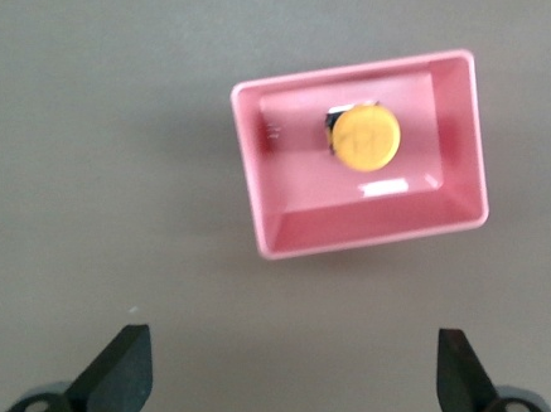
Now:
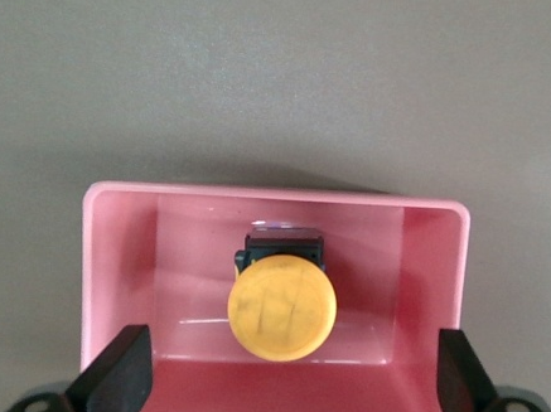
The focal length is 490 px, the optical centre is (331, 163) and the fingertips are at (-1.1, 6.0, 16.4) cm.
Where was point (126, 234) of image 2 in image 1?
[257, 121]
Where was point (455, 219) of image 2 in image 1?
[464, 64]
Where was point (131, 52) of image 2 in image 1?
[219, 5]
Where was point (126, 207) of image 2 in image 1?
[255, 100]
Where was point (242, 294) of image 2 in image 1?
[341, 131]
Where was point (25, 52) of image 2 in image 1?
[146, 21]
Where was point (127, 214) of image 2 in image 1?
[256, 105]
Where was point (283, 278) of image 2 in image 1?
[363, 116]
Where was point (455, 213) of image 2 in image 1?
[463, 59]
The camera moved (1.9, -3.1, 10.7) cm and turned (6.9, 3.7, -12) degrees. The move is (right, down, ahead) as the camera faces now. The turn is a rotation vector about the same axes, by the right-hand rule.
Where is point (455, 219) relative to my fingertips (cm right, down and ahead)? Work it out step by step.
Same point in image 1: (464, 64)
Lens distortion: small
Without the rotation = (464, 64) rotated by (-6.9, -3.7, 12) degrees = (440, 150)
Parallax in y = 150 − 219 = -69 px
Pixels from centre = 150 − 163 = -13 px
Depth = (focal length × move down − pixels from centre × move ahead) ÷ parallax = (490 × (-3.1) − (-13) × 10.7) ÷ (-69) = (-1519 − (-139.1)) ÷ (-69) = -1379.9 ÷ (-69) = 20.0 cm
Right of the camera = (x − centre x) × depth ÷ focal length = (455 − 331) × 20.0 ÷ 490 = 5.1 cm
Down from the camera = (y − centre y) × depth ÷ focal length = (219 − 163) × 20.0 ÷ 490 = 2.3 cm
From the fingertips = (right, down, depth) − fingertips = (5.1, 2.3, 20.0) − (-1.1, 6.0, 16.4) = (6.2, -3.7, 3.6) cm
Between the fingers? no
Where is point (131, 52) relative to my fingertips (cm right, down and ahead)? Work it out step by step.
Same point in image 1: (219, 5)
Lens distortion: small
Without the rotation = (219, 5) rotated by (-6.9, -3.7, 12) degrees = (219, 43)
Parallax in x = 219 − 131 = 88 px
Pixels from centre = 219 − 331 = -112 px
Depth = (focal length × move right − pixels from centre × move ahead) ÷ parallax = (490 × 1.9 − (-112) × 10.7) ÷ 88 = (931 − (-1198.4)) ÷ 88 = 2129.4 ÷ 88 = 24.2 cm
Right of the camera = (x − centre x) × depth ÷ focal length = (131 − 331) × 24.2 ÷ 490 = -9.9 cm
Down from the camera = (y − centre y) × depth ÷ focal length = (52 − 163) × 24.2 ÷ 490 = -5.5 cm
From the fingertips = (right, down, depth) − fingertips = (-9.9, -5.5, 24.2) − (-1.1, 6.0, 16.4) = (-8.8, -11.5, 7.8) cm
Between the fingers? no
